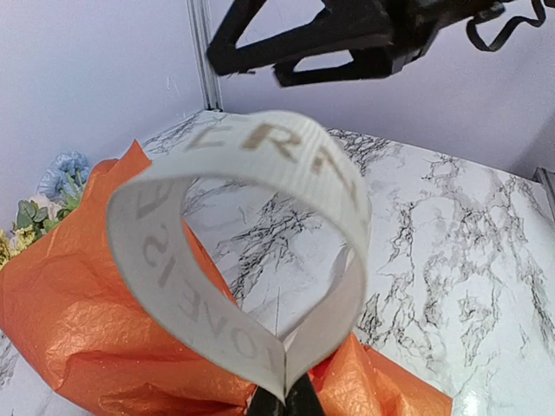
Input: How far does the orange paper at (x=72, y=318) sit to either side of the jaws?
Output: Roughly 165mm left for the orange paper at (x=72, y=318).
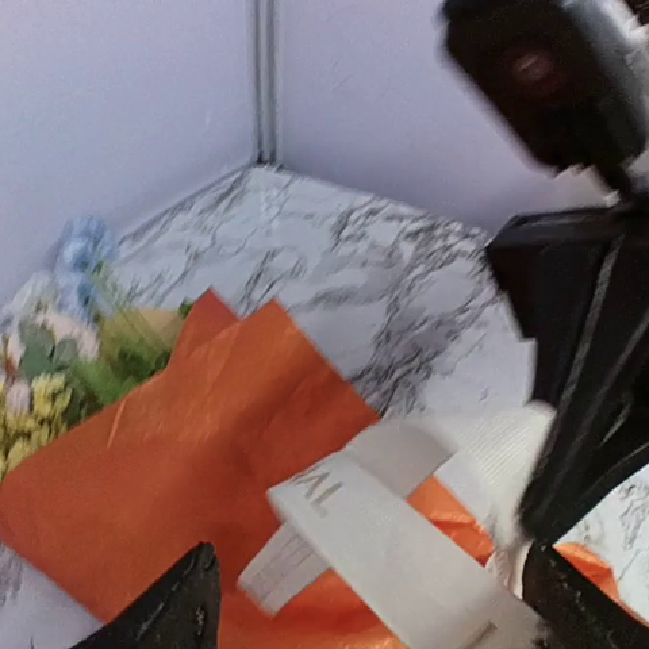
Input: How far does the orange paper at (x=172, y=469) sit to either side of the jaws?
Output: Roughly 113mm left for the orange paper at (x=172, y=469).
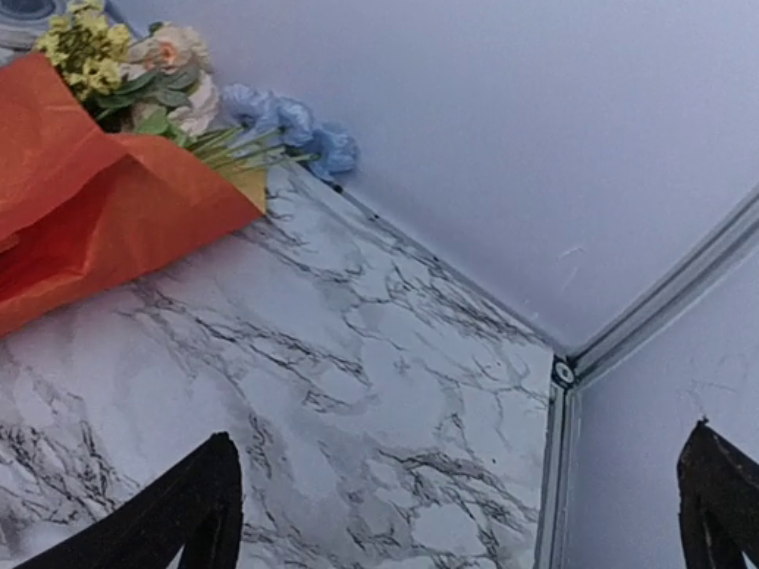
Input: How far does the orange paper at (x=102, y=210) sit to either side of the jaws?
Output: Roughly 172mm left for the orange paper.
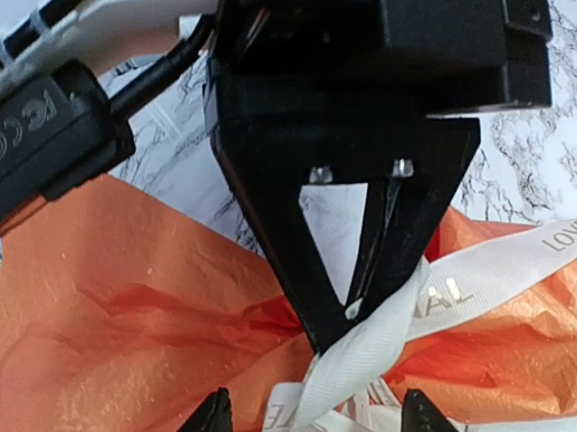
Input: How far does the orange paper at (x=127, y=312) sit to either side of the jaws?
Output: Roughly 104mm left for the orange paper at (x=127, y=312).
